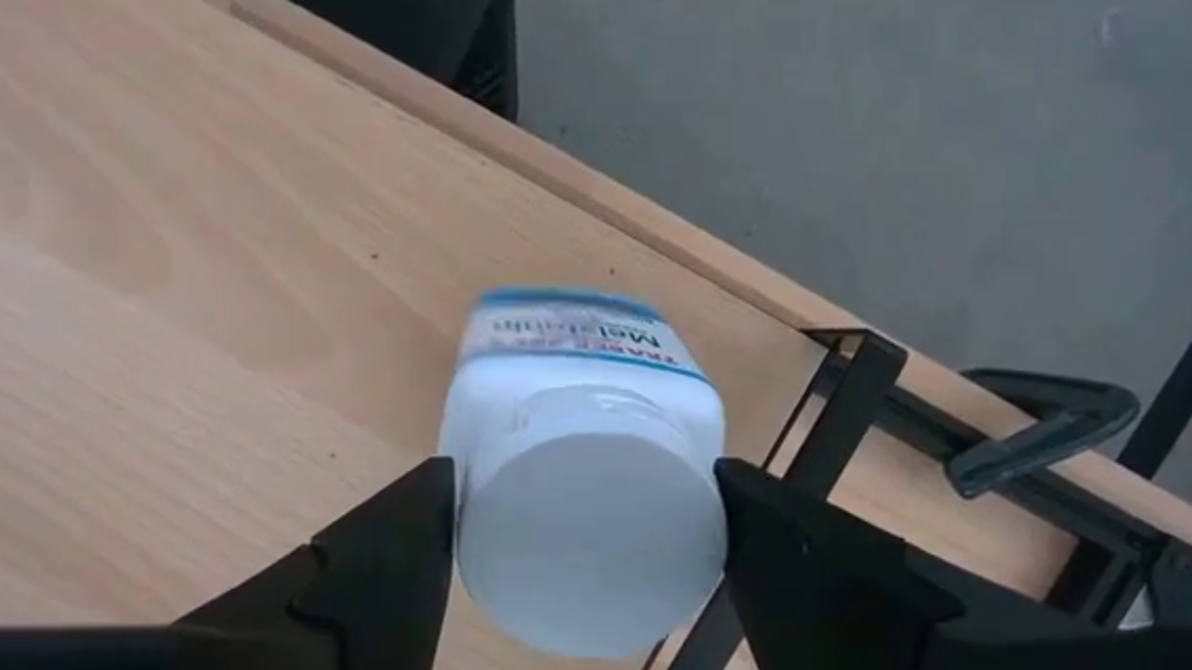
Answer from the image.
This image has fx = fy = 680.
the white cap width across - 4 cm
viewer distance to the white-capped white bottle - 9 cm
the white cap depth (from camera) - 9 cm
